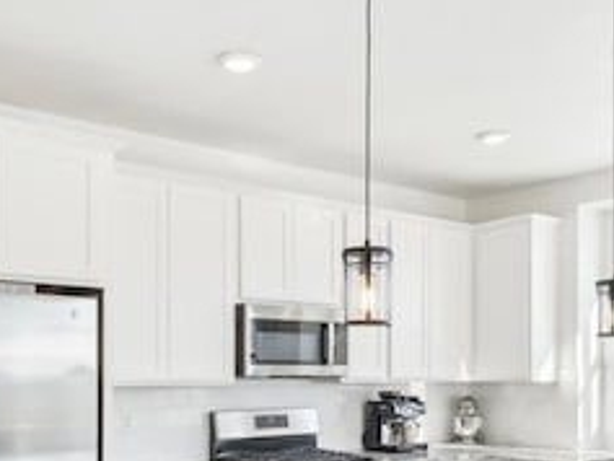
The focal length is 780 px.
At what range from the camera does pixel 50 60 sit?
10.8ft

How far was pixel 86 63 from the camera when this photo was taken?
3.31m

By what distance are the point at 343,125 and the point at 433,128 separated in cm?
47

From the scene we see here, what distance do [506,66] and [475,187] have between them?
220 centimetres

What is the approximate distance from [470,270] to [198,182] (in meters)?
2.13

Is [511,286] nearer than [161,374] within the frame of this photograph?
No

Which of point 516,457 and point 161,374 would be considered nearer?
point 161,374

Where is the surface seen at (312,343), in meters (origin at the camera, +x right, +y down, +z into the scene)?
(0.03, 0.64, 4.33)

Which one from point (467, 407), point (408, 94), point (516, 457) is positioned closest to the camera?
point (408, 94)

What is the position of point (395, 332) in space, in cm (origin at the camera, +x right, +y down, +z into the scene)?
(54, 64, 477)

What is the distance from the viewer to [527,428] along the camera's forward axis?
512 centimetres

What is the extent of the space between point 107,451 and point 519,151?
9.27 ft

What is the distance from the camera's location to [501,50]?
3.19 m

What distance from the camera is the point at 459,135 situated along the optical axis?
14.1 ft

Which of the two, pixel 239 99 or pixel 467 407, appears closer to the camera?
pixel 239 99

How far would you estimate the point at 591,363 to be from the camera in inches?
194

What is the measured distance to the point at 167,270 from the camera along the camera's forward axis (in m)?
3.87

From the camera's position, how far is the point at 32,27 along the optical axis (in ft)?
9.76

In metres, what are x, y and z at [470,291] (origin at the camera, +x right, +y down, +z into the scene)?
(1.10, 0.43, 5.28)

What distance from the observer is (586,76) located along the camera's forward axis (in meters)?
3.44

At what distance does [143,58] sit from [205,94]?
1.51ft

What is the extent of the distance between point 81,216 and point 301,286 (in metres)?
1.41

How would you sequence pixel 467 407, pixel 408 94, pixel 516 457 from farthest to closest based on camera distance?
pixel 467 407, pixel 516 457, pixel 408 94
